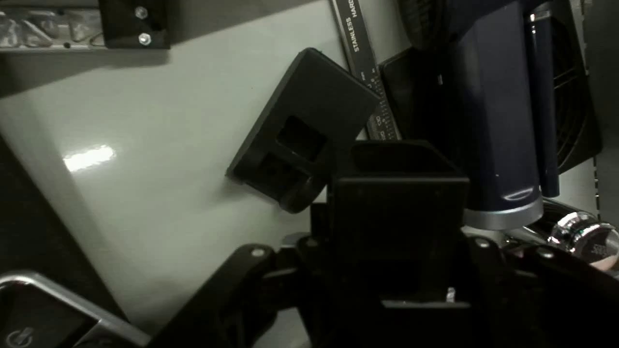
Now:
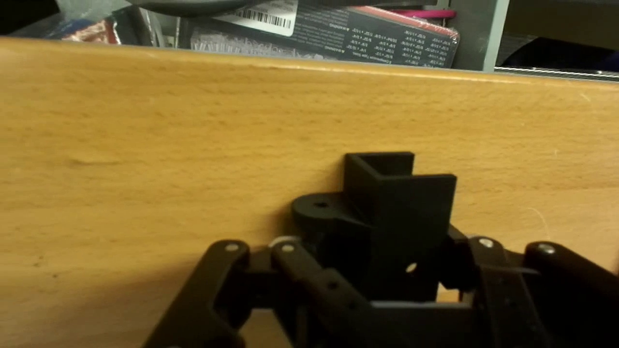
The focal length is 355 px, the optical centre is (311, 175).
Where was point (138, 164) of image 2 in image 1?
out of view
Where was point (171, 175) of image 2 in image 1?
out of view
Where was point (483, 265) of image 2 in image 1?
on the gripper
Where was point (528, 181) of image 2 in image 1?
out of view
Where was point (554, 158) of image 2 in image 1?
out of view
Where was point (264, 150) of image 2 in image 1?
out of view
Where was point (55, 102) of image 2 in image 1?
out of view
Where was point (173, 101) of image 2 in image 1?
out of view
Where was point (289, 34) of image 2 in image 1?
out of view
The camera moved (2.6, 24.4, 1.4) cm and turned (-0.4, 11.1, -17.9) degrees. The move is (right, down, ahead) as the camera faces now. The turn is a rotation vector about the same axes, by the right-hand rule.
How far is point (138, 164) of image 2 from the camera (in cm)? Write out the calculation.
Match in image 1: out of view, so can't triangulate
Depth ≈ 13.3 cm
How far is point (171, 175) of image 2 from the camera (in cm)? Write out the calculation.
Match in image 1: out of view, so can't triangulate
Depth ≈ 13.7 cm
